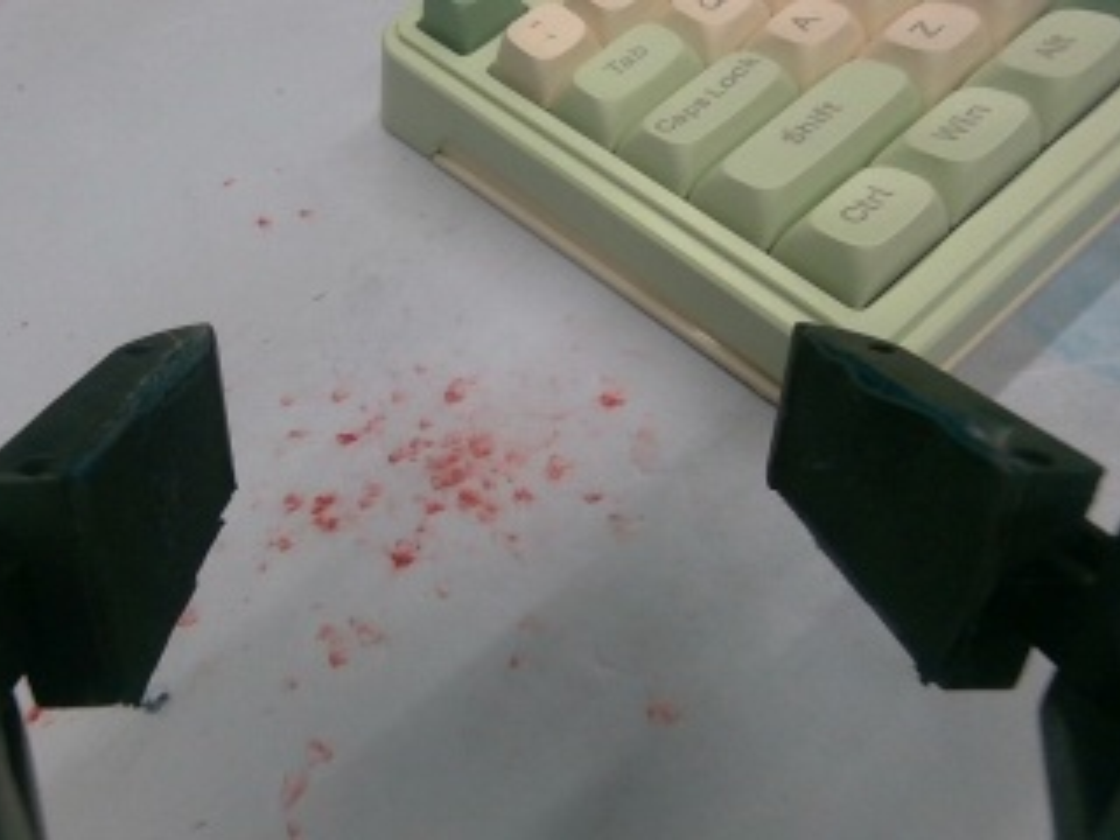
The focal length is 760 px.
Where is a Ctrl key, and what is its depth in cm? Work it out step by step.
Position in the image: (852, 246)
Edge pixels: (814, 281), (923, 181)
Size in the image = sqrt((923 - 814)^2 + (281 - 181)^2) = 148 px
Real size ≈ 2.3 cm
Distance = focal length * real size / size in the image = 760 * 2.3 / 148 = 11.8 cm
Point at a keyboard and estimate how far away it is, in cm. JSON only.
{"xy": [845, 166], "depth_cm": 13.0}
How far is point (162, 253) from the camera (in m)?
0.207
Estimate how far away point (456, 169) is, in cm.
19.0
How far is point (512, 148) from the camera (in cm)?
16.0
